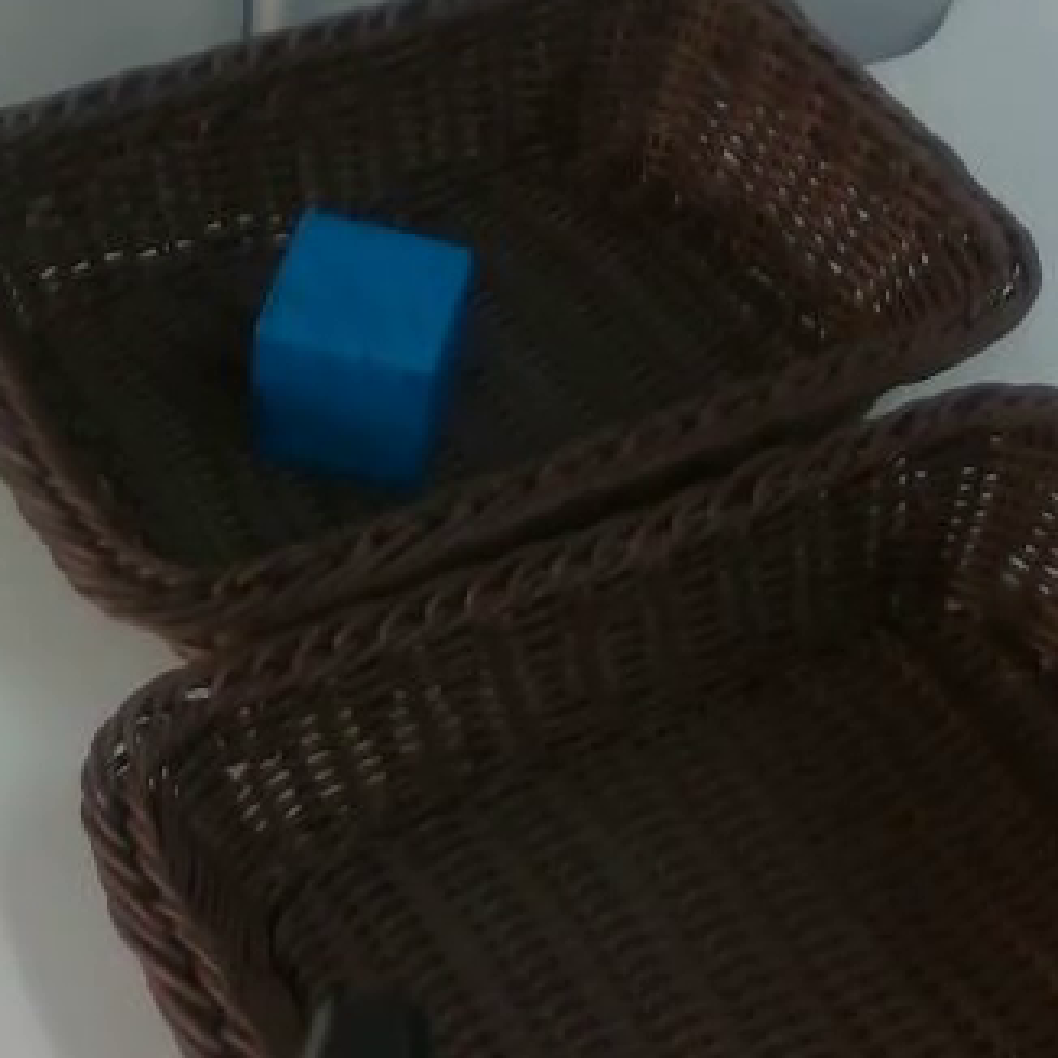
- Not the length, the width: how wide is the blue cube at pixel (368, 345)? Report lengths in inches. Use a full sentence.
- A gripper closing on the blue cube at pixel (368, 345) needs an opening of about 2 in.
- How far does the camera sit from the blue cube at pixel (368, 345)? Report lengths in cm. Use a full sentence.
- In this image, the depth of the blue cube at pixel (368, 345) is roughly 52 cm.
